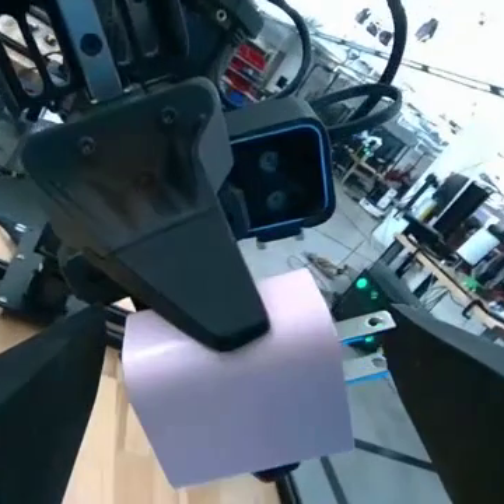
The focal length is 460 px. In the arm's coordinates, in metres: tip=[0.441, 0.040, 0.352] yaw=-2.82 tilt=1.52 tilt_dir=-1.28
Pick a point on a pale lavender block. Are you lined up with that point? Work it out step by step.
Pale lavender block: at (241, 410)
Spot straight below the gripper: below the picture
Offset right in the picture ≈ -0.001 m
Offset up in the picture ≈ -0.023 m, ignoring height (the point only appears above the landing spot because of the viewpoint)
Picture right, in the arm's axes = (cos(yaw), sin(yaw)) = (cos(-2.82), sin(-2.82)) = (-0.949, -0.316)
Picture up, in the arm's axes = (-sin(yaw), cos(yaw)) = (0.316, -0.949)
Move = offset right * picture right + offset up * picture up = -0.001 * (-0.949, -0.316) + (-0.023) * (0.316, -0.949) = (-0.006, 0.022) m
New position = tip + move = (0.441, 0.040) + (-0.006, 0.022) = (0.435, 0.062) m
Length of the move = sqrt((-0.006)^2 + 0.022^2) = 0.023 m
Lined up (within 0.02 m)? 0.023 >= 0.02, so no
